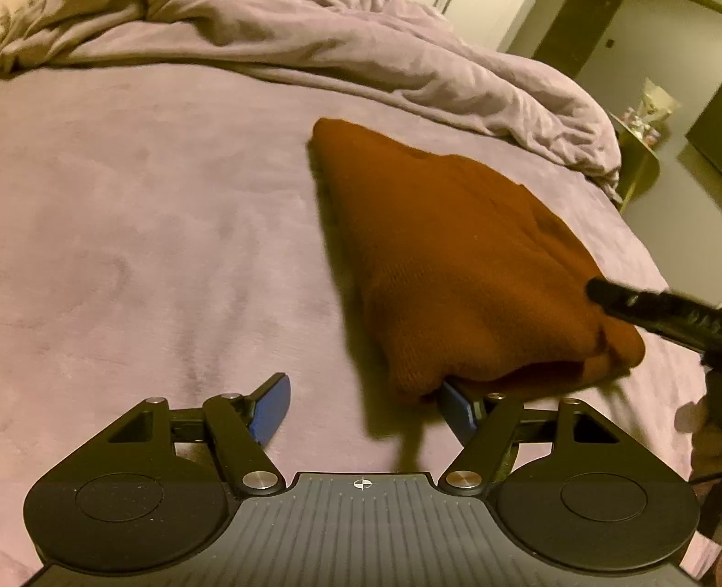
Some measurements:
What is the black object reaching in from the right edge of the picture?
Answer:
It looks like part of another robot gripper.
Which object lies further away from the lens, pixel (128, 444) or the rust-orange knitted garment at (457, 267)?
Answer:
The rust-orange knitted garment at (457, 267)
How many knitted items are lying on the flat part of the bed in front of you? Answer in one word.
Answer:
One
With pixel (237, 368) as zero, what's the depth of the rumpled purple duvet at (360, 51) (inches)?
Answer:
Approximately 10.5in
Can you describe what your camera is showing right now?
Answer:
My gripper is over a bed with soft pinkish-purple covers, where a folded rust-coloured knit item lies, with another gripper at the right and a small table in the background.
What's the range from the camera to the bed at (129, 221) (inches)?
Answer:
Approximately 7.5in
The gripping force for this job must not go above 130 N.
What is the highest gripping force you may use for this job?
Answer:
130 N
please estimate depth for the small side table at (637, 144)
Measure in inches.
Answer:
Approximately 58.4in
